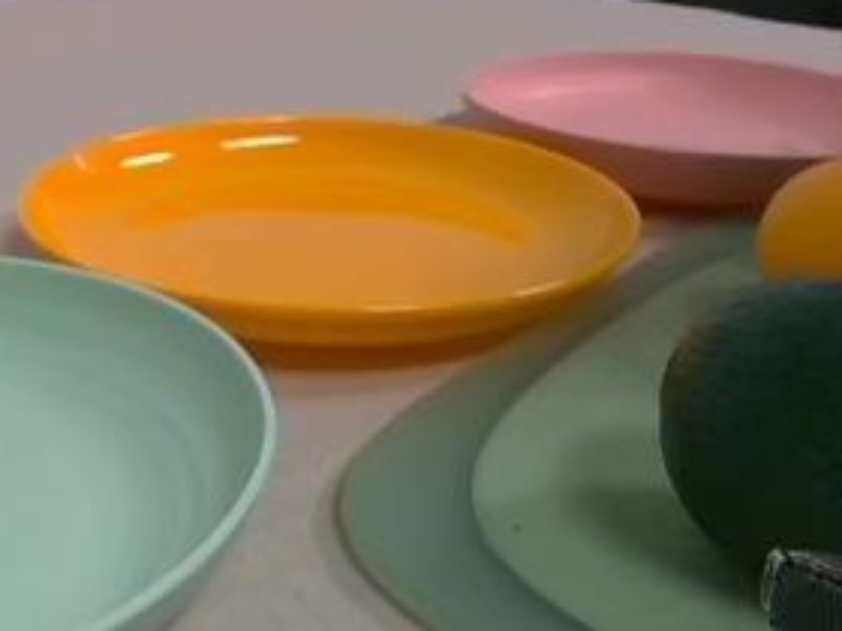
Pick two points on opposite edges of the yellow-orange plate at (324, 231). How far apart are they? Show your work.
Physical span ≈ 16.9 cm
Edges: (28, 231), (639, 231)
Span in the image = 639 - 28 = 611 px
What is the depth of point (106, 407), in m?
0.26
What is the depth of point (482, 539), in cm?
21.9
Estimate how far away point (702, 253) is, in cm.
35.2
